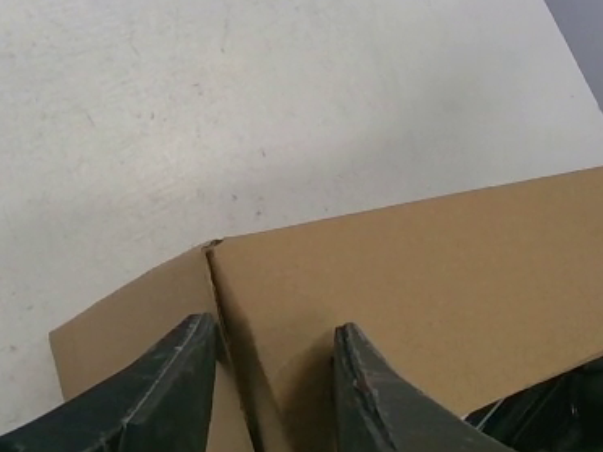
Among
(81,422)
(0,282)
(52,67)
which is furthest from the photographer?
(52,67)

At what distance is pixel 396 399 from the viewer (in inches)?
3.71

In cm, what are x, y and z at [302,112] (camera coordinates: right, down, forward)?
(0.0, -7.4, 42.3)

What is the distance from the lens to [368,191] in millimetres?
437

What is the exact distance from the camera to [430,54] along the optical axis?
0.517 metres

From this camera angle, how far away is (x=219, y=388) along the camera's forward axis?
0.156 metres

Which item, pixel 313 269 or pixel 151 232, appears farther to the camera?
pixel 151 232

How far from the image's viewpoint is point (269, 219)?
0.385 m

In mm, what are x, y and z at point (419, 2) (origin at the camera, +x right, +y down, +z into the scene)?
(95, -180, 527)

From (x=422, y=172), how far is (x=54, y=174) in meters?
0.264

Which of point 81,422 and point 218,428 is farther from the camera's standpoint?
point 218,428

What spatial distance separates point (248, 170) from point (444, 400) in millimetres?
249

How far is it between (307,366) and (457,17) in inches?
18.69

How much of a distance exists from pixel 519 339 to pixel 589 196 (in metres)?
0.080

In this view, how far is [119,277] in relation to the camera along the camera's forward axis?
1.056 ft

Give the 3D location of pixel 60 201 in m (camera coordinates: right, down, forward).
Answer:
(-0.120, -0.012, 0.316)

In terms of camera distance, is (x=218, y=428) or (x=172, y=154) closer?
(x=218, y=428)

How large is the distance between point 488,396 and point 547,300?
45mm

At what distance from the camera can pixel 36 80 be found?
327mm

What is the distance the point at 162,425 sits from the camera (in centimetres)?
9.1

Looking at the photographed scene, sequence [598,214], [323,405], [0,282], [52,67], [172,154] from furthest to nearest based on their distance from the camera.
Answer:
[172,154], [52,67], [0,282], [598,214], [323,405]

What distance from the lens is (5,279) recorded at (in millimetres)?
291

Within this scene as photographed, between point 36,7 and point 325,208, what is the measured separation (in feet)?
0.657
